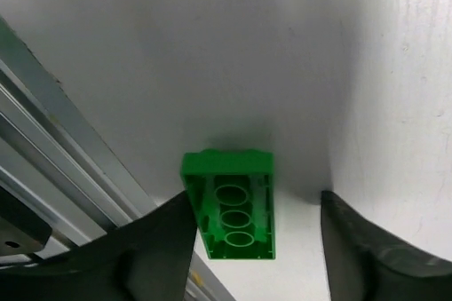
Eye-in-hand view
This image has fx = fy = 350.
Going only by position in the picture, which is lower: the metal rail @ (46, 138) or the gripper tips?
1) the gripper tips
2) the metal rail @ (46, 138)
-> 1)
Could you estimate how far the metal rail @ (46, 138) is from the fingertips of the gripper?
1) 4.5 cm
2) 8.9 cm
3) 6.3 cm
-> 2)
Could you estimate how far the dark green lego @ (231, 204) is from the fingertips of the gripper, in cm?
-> 2.2 cm.
